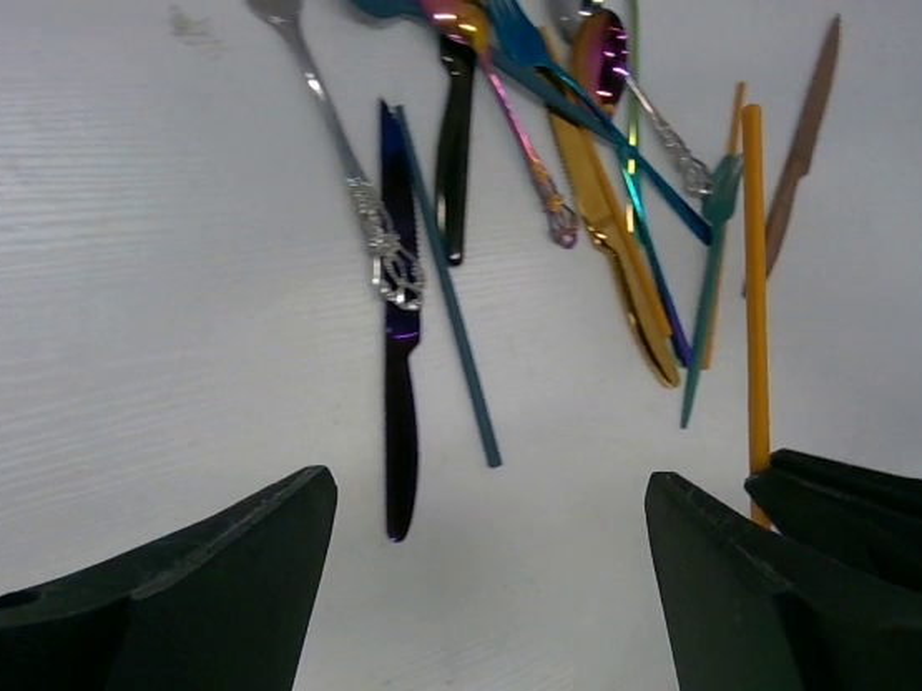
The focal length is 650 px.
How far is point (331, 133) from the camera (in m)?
0.296
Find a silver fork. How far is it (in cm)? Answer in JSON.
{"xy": [396, 273], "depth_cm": 31.1}
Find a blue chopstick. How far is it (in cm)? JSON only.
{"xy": [489, 439], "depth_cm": 34.6}
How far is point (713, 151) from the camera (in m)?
0.408
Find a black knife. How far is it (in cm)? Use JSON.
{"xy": [459, 58], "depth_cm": 31.8}
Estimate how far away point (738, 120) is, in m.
0.415
